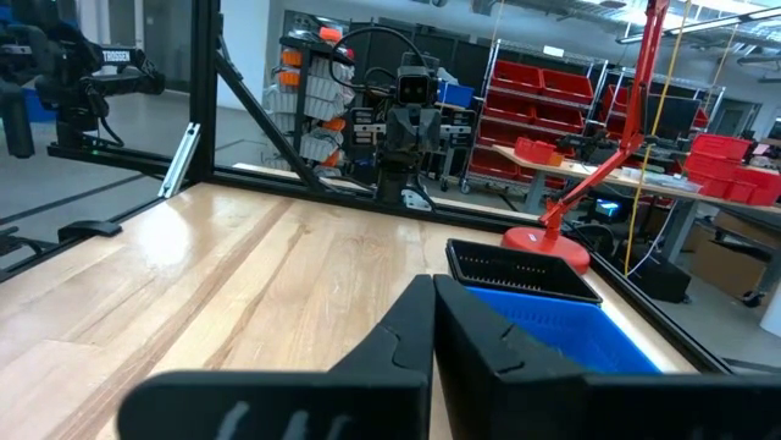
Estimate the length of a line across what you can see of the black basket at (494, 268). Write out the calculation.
True size ≈ 15.9 cm
Opposite edges: (448, 260), (584, 281)
Size in the image = √((584 − 448)² + (281 − 260)²) = 138 px
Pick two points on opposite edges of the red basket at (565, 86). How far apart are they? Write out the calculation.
True size ≈ 45.5 cm
Opposite edges: (543, 83), (592, 91)
Size in the image = √((592 − 543)² + (91 − 83)²) = 50 px
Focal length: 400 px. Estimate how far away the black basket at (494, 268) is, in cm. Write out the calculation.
Depth = focal length × true size / size in the image = 400 × 15.9 / 138 = 46.1 cm
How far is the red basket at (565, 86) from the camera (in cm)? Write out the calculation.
Depth = focal length × true size / size in the image = 400 × 45.5 / 50 = 364.0 cm
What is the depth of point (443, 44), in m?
3.585
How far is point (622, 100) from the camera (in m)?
3.733
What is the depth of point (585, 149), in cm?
283.0
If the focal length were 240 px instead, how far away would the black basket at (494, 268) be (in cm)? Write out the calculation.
Depth = focal length × true size / size in the image = 240 × 15.9 / 138 = 27.7 cm
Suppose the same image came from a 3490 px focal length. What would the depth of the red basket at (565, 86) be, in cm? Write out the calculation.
Depth = focal length × true size / size in the image = 3490 × 45.5 / 50 = 3175.9 cm
